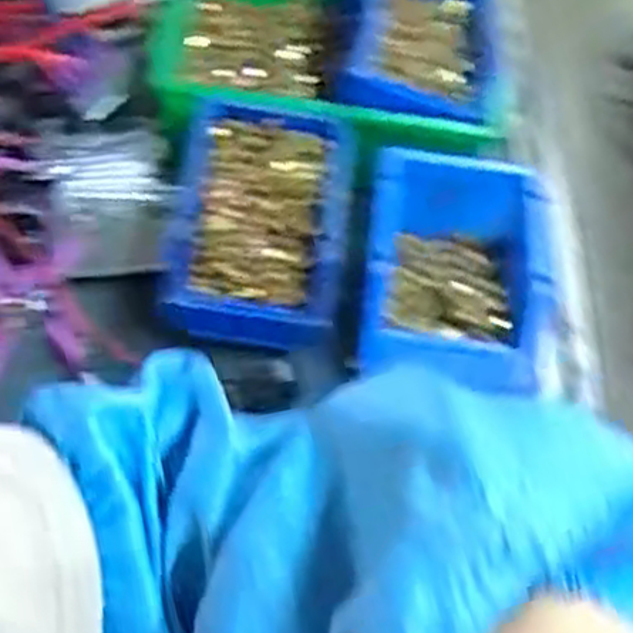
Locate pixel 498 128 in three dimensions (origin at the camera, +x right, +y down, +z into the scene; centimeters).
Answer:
(12.6, -12.9, 72.5)

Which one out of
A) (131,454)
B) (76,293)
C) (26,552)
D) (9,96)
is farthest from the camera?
(9,96)

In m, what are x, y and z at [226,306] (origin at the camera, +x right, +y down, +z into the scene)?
(-0.055, -0.006, 0.643)

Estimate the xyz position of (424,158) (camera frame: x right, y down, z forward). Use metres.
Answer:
(0.072, -0.104, 0.695)

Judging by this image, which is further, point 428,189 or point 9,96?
point 9,96

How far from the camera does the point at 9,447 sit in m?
0.299

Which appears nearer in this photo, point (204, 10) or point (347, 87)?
point (347, 87)

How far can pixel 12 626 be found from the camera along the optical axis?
0.271 meters

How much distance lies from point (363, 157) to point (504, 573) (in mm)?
489

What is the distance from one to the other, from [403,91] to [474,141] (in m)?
0.064

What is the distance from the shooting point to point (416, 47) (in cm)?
80.0

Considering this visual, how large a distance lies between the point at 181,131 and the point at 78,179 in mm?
79

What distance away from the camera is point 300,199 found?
0.681m

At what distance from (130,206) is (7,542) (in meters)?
0.471

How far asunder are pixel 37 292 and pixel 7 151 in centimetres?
11.5

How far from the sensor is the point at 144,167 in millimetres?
747

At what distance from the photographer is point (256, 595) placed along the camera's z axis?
10.24 inches

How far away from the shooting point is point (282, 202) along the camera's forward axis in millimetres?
680

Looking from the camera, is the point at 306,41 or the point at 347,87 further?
the point at 306,41

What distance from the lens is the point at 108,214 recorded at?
71.1 centimetres

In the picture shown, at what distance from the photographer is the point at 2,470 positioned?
288mm

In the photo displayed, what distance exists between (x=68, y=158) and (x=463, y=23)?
332 mm

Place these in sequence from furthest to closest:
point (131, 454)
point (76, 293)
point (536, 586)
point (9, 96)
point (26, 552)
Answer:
point (9, 96) > point (76, 293) > point (131, 454) > point (26, 552) > point (536, 586)
